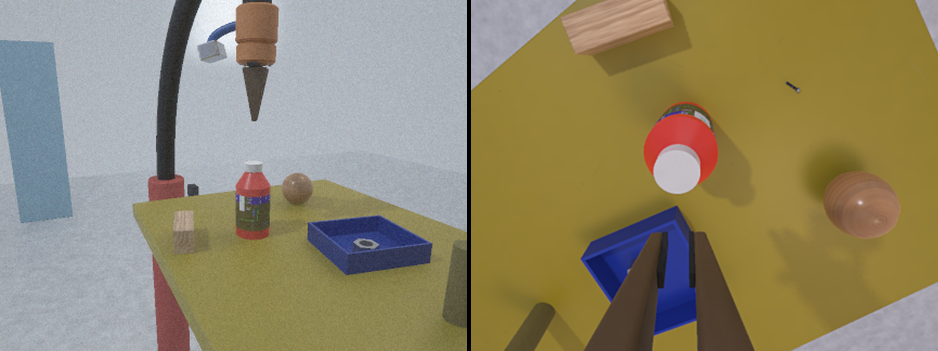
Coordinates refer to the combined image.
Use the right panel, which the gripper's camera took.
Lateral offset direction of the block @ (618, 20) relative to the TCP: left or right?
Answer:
left
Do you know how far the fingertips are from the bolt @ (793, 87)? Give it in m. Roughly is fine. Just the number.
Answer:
0.22
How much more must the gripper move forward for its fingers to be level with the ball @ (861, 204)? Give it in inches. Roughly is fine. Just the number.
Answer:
5
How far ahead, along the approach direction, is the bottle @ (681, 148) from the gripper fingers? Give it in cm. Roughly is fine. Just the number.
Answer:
7
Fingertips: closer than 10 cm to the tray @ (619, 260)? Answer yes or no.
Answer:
no
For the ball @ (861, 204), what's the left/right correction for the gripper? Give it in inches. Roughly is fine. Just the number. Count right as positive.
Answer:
+6
